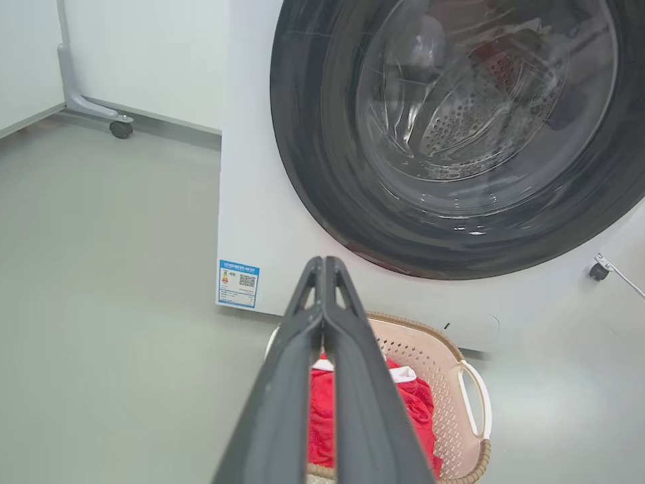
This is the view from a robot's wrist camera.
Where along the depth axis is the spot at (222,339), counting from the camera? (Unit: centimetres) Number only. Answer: 60.1
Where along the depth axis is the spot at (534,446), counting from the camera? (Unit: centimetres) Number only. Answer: 57.7
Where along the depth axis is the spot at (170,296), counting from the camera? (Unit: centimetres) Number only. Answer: 64.8
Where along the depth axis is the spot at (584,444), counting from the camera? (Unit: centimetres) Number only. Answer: 60.6
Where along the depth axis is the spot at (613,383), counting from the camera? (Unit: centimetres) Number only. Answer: 76.1
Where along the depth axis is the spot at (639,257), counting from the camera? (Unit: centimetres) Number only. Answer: 125.1
